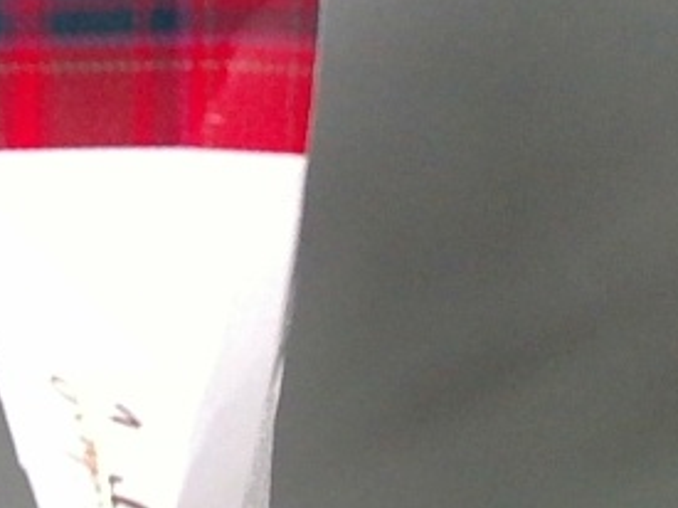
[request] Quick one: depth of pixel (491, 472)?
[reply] Approximately 620 mm.
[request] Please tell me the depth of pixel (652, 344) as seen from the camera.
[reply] Depth: 619 mm.
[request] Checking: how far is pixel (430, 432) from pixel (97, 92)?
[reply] It's about 517 mm.
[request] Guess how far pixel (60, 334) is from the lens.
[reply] I'd say 107 mm.
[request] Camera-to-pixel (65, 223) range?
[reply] Around 108 mm.
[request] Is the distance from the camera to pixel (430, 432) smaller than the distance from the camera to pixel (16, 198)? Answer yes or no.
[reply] no
